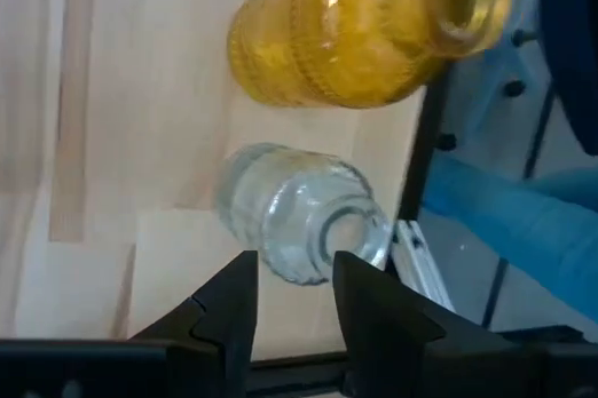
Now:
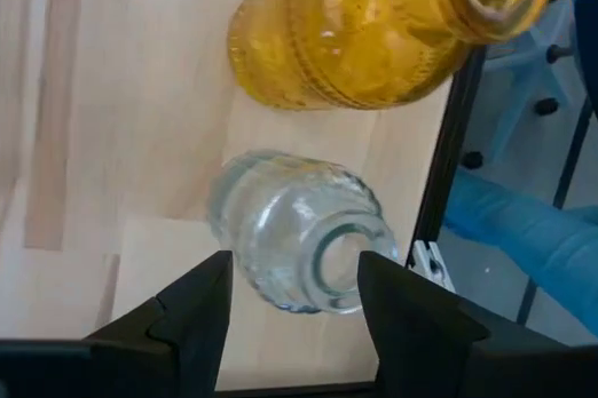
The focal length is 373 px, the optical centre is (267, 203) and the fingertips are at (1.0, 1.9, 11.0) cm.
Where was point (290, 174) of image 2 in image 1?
[293, 165]
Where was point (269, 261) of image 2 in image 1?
[279, 241]
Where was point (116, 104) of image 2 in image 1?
[128, 104]
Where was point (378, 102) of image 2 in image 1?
[367, 103]
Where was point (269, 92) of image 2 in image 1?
[270, 92]
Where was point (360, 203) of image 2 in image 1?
[355, 188]
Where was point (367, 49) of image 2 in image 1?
[357, 57]
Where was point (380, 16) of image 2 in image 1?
[368, 30]
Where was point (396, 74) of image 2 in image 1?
[382, 79]
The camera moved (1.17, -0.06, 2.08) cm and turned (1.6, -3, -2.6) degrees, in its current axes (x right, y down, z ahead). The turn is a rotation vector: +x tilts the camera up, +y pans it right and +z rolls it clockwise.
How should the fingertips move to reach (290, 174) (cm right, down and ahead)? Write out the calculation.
Match in image 1: (293, 165)
Lens distortion: small
With the camera's turn undone = (293, 165) rotated by (-1.6, 3, 2.6) degrees = (314, 177)
Disparity in x = 314 - 290 = 24 px
Pixels from centre = 314 - 267 = 47 px
Depth = (focal length × move right - pixels from centre × move ahead) / disparity = (373 × 1.17 - 47 × 2.08) / 24 = (436.41 - 97.76) / 24 = 338.65 / 24 = 14.1 cm
Right of the camera = (x - centre x) × depth / focal length = (290 - 267) × 14.1 / 373 = 0.9 cm
Down from the camera = (y - centre y) × depth / focal length = (174 - 203) × 14.1 / 373 = -1.1 cm
Offset = (right, down, depth) - fingertips = (0.9, -1.1, 14.1) - (1.0, 1.9, 11.0) = (-0.1, -3.0, 3.1) cm
Would closing now pinch that exact spot? no
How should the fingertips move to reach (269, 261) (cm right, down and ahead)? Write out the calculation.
Match in image 1: (279, 241)
Lens distortion: small
With the camera's turn undone = (279, 241) rotated by (-1.6, 3, 2.6) degrees = (297, 253)
Disparity in x = 297 - 269 = 28 px
Pixels from centre = 297 - 267 = 30 px
Depth = (focal length × move right - pixels from centre × move ahead) / disparity = (373 × 1.17 - 30 × 2.08) / 28 = (436.41 - 62.4) / 28 = 374.01 / 28 = 13.4 cm
Right of the camera = (x - centre x) × depth / focal length = (269 - 267) × 13.4 / 373 = 0.1 cm
Down from the camera = (y - centre y) × depth / focal length = (261 - 203) × 13.4 / 373 = 2.1 cm
Offset = (right, down, depth) - fingertips = (0.1, 2.1, 13.4) - (1.0, 1.9, 11.0) = (-0.9, 0.2, 2.4) cm
Would closing now pinch that exact spot? no
